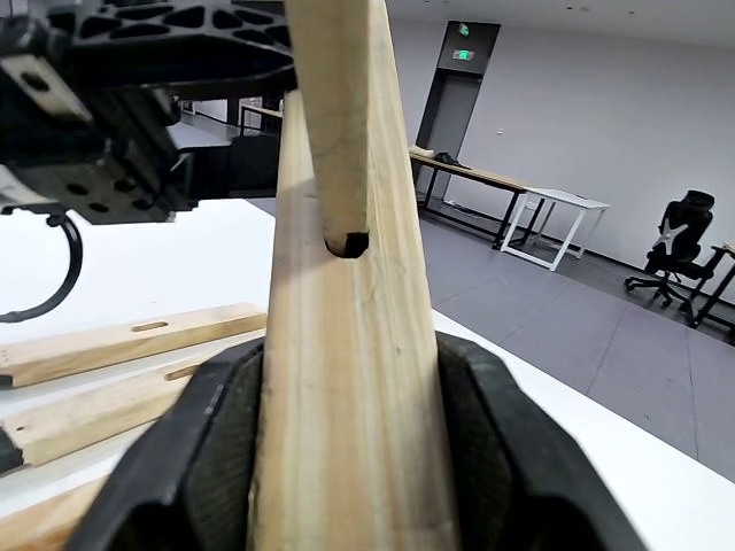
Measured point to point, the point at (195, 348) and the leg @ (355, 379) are 29.7 cm apart.
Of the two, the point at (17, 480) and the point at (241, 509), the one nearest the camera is the point at (241, 509).
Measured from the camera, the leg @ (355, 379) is 8.0 cm away.
